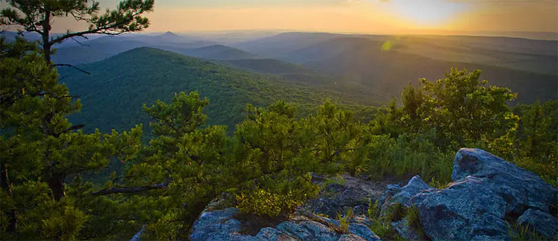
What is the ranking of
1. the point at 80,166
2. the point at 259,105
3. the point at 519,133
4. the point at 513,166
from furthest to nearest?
the point at 259,105 > the point at 519,133 > the point at 80,166 > the point at 513,166

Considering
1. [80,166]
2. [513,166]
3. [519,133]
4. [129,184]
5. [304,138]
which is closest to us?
[304,138]

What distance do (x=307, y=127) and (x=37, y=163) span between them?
16.7ft

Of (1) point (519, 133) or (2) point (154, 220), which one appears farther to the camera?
(1) point (519, 133)

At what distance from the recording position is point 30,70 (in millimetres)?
5051

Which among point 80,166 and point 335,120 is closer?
point 335,120

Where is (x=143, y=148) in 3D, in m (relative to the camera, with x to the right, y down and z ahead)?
(-7.72, 1.59, 13.79)

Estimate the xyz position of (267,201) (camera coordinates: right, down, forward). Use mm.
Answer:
(-174, 1240, 3707)

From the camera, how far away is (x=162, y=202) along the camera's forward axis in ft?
21.2

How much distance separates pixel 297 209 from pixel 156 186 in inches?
194

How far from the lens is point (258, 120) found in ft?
13.9

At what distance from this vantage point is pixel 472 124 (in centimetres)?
1009

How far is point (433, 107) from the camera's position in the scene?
11.9 metres

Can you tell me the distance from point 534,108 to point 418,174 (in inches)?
566

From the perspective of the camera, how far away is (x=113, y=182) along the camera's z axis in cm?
766

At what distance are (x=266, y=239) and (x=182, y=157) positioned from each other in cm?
250

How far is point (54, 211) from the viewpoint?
413cm

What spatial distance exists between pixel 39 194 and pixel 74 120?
91.2m

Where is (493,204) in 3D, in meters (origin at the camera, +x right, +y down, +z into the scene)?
(3.54, 1.38, 4.00)

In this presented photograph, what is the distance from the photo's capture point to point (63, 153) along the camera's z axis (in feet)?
19.4

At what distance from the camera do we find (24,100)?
5301 mm

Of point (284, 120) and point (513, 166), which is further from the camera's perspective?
point (513, 166)

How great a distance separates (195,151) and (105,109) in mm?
93123
